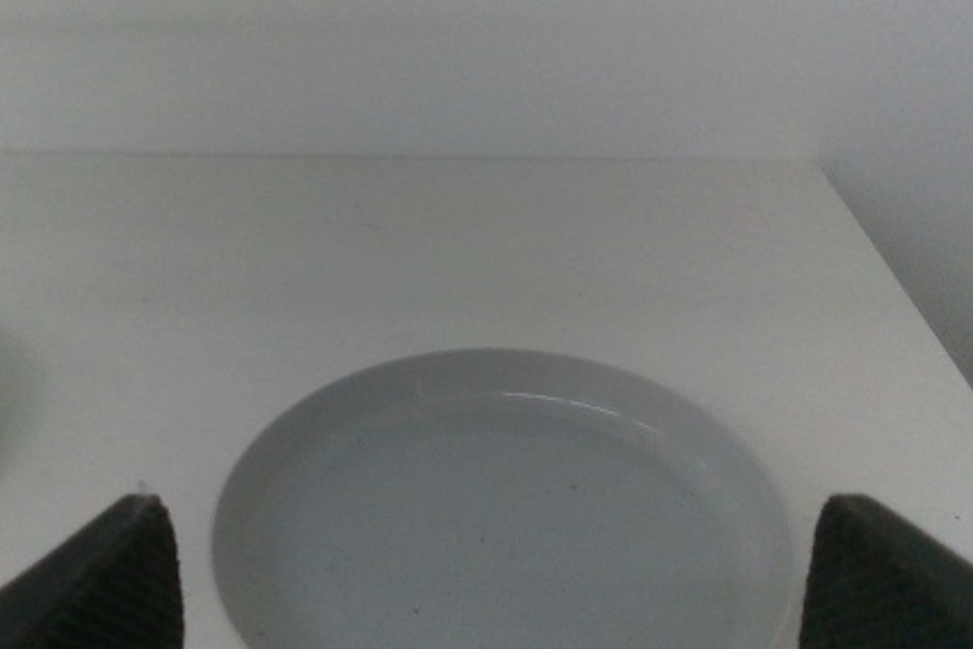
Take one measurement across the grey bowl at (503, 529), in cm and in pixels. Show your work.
True size ~ 18.7 cm
Opposite edges: (213, 530), (791, 530)
Apparent size = 791 - 213 = 578 px
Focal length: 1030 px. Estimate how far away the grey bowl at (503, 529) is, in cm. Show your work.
Depth = focal length * true size / apparent size = 1030 * 18.7 / 578 = 33.3 cm
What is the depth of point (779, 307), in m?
0.49
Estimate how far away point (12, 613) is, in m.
0.09
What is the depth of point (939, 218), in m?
0.65
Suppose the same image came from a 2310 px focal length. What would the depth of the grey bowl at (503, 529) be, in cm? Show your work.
Depth = focal length * true size / apparent size = 2310 * 18.7 / 578 = 74.7 cm
